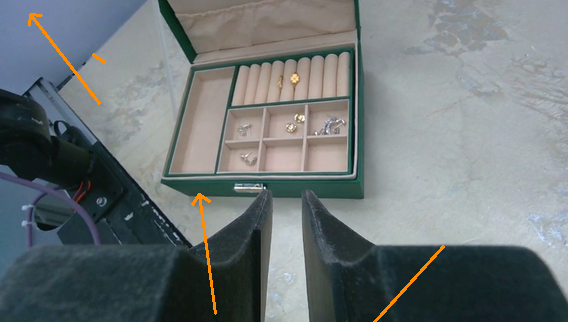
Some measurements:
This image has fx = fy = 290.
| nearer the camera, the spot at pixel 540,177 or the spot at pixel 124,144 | The spot at pixel 540,177 |
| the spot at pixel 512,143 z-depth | 300 millimetres |
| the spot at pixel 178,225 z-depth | 378 millimetres |
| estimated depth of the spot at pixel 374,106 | 361 millimetres |
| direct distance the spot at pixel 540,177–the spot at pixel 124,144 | 543 millimetres |
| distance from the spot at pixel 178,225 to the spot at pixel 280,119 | 192 millimetres |
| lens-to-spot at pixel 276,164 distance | 321 millimetres |
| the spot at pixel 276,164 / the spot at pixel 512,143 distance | 248 millimetres |
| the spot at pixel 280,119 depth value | 340 millimetres |
